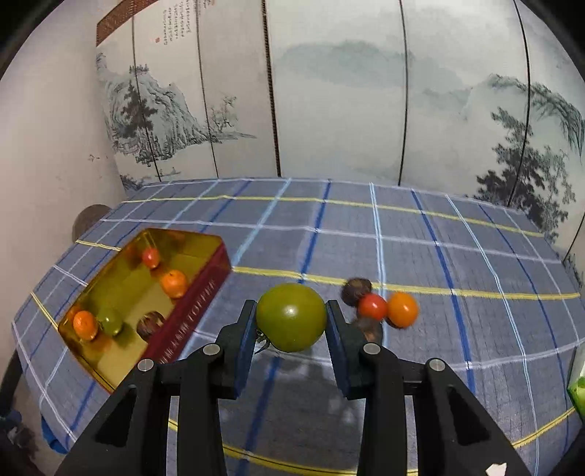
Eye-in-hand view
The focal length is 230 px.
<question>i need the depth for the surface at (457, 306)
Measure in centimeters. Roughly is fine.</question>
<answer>22 centimeters.</answer>
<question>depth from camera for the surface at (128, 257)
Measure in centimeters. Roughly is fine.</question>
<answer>30 centimeters.</answer>
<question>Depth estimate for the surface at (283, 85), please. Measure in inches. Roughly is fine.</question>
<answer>26 inches.</answer>
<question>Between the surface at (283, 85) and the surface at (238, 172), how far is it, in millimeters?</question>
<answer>511 millimeters.</answer>
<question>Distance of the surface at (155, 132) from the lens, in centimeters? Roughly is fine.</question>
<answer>110 centimeters.</answer>
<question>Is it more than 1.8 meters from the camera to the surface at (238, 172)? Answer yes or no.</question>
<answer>No.</answer>
